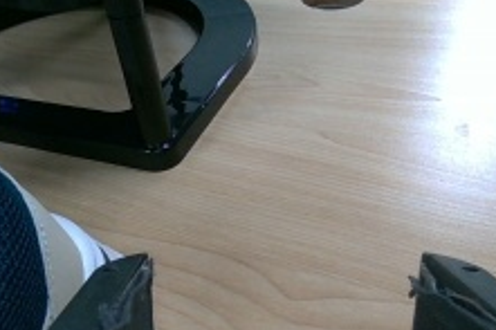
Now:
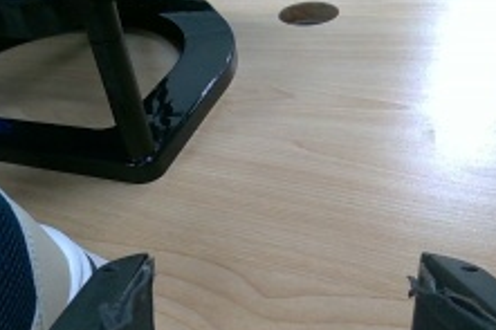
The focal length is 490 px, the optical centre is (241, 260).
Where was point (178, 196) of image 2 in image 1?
[196, 186]
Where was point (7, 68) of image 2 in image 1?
[17, 45]
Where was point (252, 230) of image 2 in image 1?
[275, 225]
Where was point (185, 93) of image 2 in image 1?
[202, 77]
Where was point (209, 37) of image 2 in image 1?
[229, 18]
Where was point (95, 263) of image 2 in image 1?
[108, 257]
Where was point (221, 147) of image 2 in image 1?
[241, 135]
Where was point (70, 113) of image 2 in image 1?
[82, 94]
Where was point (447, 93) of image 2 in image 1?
[481, 85]
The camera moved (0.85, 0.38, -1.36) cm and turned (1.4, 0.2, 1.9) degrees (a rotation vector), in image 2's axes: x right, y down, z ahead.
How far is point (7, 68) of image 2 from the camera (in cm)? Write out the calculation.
Same point in image 1: (17, 45)
Lens distortion: small
Corrected for the turn = (17, 45) rotated by (-1.4, -0.2, -1.9) degrees = (10, 66)
Shift in x = 10 - 7 = 3 px, too small to triangulate
Estimated depth: about 38.9 cm
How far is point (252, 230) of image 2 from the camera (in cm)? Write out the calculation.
Same point in image 1: (275, 225)
Lens distortion: small
Corrected for the turn = (275, 225) rotated by (-1.4, -0.2, -1.9) degrees = (272, 236)
Shift in x = 272 - 252 = 20 px
Pixels from centre = 272 - 241 = 31 px
Depth = (focal length * move right - pixels from centre * move ahead) / shift = (490 * 0.85 - 31 * (-1.36)) / 20 = (416.5 - (-42.16)) / 20 = 458.66 / 20 = 22.9 cm
